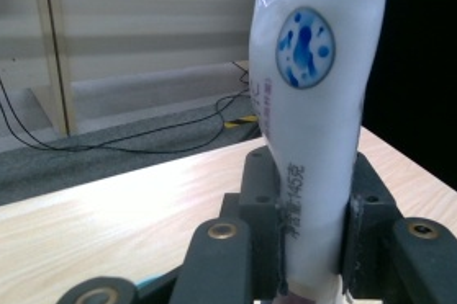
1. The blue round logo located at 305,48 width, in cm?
1.1 cm.
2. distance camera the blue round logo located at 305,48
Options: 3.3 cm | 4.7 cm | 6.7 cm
6.7 cm
